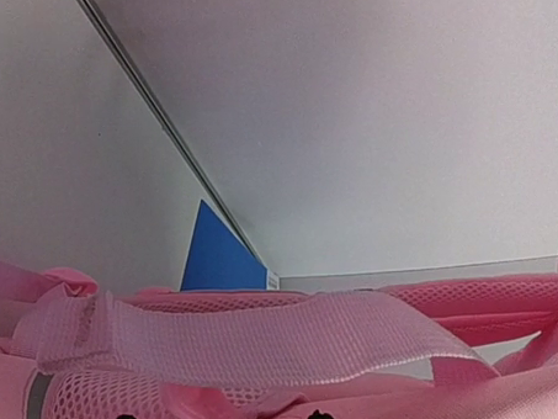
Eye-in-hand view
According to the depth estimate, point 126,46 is 43 centimetres from the camera.
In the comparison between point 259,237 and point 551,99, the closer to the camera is point 551,99.
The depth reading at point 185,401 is 11 centimetres.
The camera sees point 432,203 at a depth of 74 centimetres.
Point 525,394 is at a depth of 12 centimetres.
